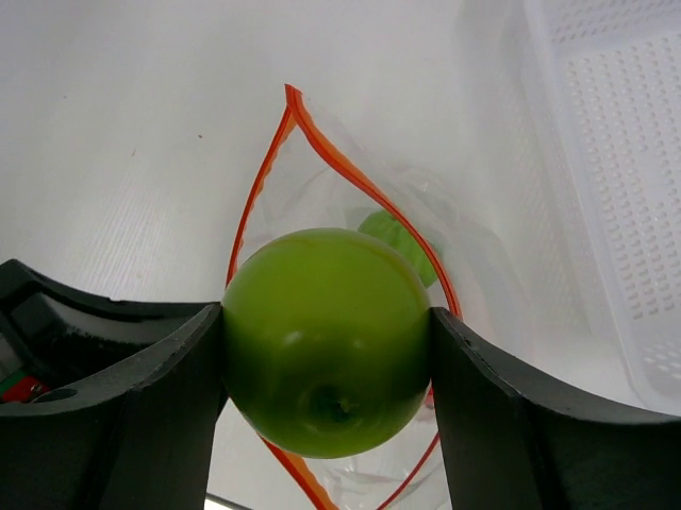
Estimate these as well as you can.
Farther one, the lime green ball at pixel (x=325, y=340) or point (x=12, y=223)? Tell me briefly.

Point (x=12, y=223) lies farther out.

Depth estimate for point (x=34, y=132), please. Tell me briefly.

About 39.4 cm.

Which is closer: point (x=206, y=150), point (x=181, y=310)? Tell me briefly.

Point (x=181, y=310), it seems.

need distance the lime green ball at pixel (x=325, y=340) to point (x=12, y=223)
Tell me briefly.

Looks like 41.7 cm.

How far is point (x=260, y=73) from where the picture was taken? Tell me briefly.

Around 39.8 cm.

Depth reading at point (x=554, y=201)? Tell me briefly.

Depth: 39.5 cm.

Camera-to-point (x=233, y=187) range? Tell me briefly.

Maybe 39.4 cm.

